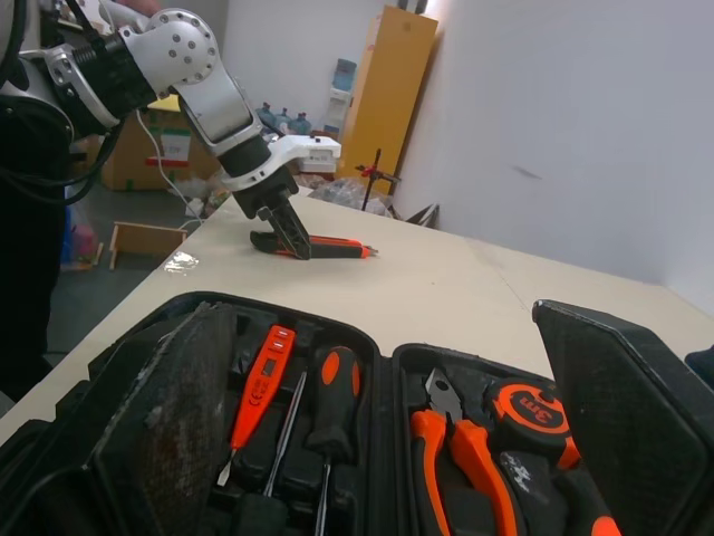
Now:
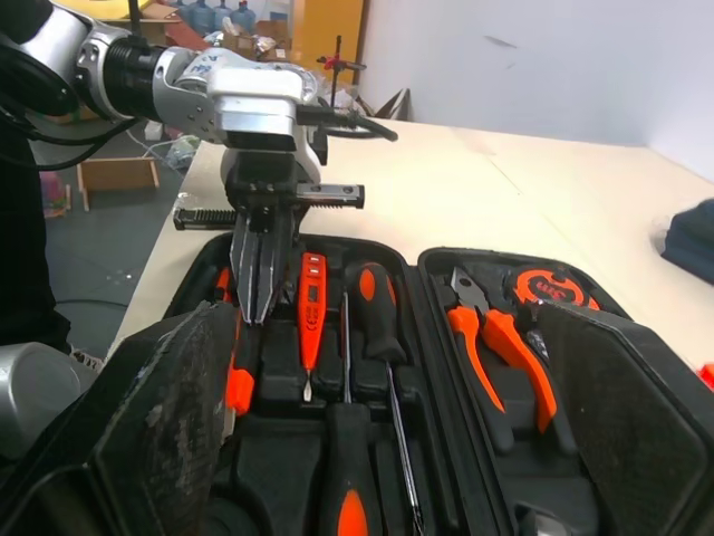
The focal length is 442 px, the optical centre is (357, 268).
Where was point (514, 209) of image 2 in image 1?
[516, 322]
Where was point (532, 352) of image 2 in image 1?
[502, 476]
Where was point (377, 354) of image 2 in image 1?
[318, 445]
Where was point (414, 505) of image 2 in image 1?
out of view
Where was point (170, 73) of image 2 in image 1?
moved
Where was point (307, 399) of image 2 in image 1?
[221, 483]
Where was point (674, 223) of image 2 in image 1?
[688, 363]
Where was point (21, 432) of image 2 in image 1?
out of view
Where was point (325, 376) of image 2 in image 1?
[249, 460]
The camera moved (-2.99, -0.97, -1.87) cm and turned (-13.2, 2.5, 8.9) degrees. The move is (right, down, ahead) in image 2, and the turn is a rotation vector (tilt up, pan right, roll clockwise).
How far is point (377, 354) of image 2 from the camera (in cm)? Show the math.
Same point in image 1: (318, 445)
Lens distortion: small
Corrected for the turn = (318, 445) rotated by (13.2, -2.5, -8.9) degrees = (320, 341)
Shift in x = 320 - 377 = -57 px
Pixels from centre = 320 - 357 = -37 px
Depth = (focal length · move right - pixels from centre · move ahead) / shift = (442 · (-2.99) - (-37) · (-1.87)) / (-57) = (-1321.58 - 69.19) / (-57) = -1390.77 / (-57) = 24.4 cm
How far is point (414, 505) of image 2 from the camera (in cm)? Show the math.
Same point in image 1: out of view, so can't triangulate
Estimated depth ≈ 18.0 cm
